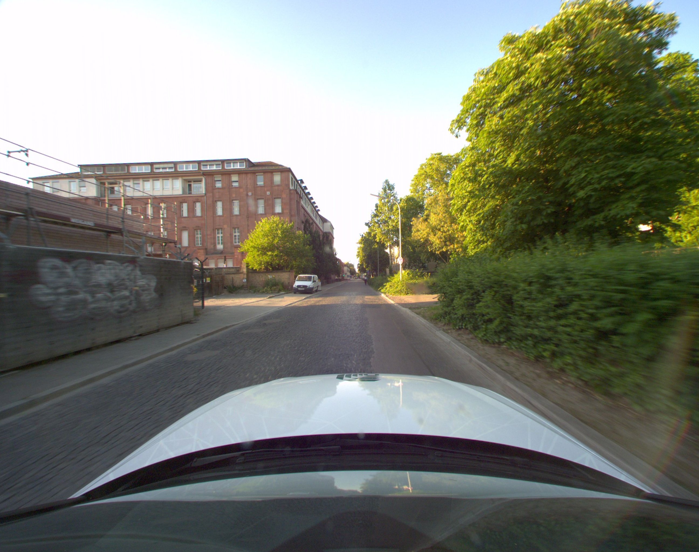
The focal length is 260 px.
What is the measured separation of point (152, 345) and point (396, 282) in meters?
17.8

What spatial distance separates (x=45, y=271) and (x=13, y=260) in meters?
0.50

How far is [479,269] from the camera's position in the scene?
579 cm

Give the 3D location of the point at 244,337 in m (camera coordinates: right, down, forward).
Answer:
(-2.92, 1.65, 6.94)

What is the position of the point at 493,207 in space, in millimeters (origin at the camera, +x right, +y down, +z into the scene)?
(5820, -2756, 10921)

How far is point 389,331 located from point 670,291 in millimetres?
5083

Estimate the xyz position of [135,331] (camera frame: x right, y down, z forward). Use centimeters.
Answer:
(-570, 147, 681)

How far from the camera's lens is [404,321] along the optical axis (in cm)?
847

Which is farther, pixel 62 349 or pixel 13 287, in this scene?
pixel 62 349

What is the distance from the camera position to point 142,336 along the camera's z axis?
697 centimetres

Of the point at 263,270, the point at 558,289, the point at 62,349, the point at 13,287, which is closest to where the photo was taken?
the point at 558,289

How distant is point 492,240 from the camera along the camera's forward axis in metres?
10.7

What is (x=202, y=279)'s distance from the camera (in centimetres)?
1331

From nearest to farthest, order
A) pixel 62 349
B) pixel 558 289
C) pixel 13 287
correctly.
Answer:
pixel 558 289
pixel 13 287
pixel 62 349

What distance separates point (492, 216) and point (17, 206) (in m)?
17.7

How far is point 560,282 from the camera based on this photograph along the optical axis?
3914mm

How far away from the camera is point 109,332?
6.10 meters

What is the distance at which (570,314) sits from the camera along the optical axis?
385cm

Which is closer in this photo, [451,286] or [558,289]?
[558,289]

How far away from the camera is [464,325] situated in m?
6.82

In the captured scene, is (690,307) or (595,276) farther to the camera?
(595,276)

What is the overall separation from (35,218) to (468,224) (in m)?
15.6

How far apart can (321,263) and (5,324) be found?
3980 centimetres
